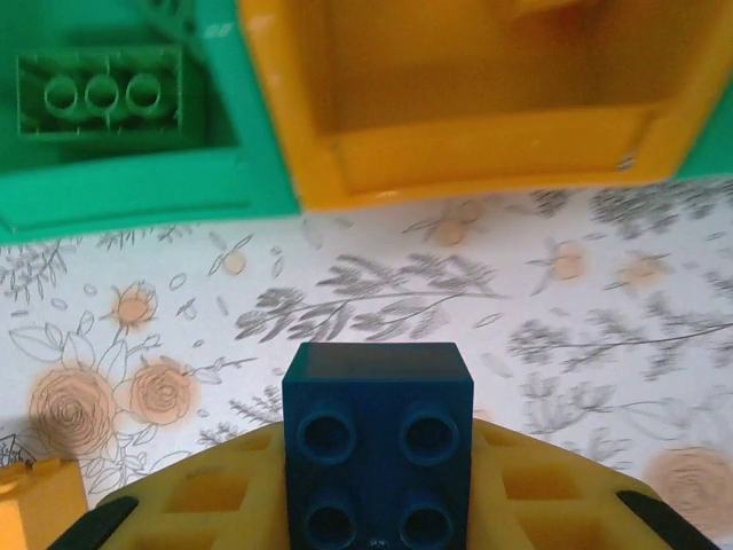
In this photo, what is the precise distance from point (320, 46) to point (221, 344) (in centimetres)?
12.2

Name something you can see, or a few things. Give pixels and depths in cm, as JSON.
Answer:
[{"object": "dark blue brick", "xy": [378, 440], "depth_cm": 7.2}, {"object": "green bin", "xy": [127, 195], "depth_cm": 14.9}, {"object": "orange bin", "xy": [481, 150], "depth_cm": 13.6}]

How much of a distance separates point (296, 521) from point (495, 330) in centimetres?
12.5

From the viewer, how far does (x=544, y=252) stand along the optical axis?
0.177m

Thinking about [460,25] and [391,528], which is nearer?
[391,528]

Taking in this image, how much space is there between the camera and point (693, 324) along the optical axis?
174 mm

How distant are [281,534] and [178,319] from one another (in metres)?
0.143

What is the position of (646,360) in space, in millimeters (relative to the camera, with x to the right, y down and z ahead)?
(110, 34, 175)

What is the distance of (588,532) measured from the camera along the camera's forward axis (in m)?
0.059

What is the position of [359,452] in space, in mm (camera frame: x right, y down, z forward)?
(-2, 29, 72)

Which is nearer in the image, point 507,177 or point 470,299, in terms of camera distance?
point 507,177

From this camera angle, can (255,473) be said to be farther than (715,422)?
No

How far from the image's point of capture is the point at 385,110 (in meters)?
0.174

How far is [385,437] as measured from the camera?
71 mm

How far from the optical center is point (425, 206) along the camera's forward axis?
0.589 feet

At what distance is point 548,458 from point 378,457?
0.028m

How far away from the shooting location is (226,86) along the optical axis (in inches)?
4.54

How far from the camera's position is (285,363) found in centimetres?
18.6
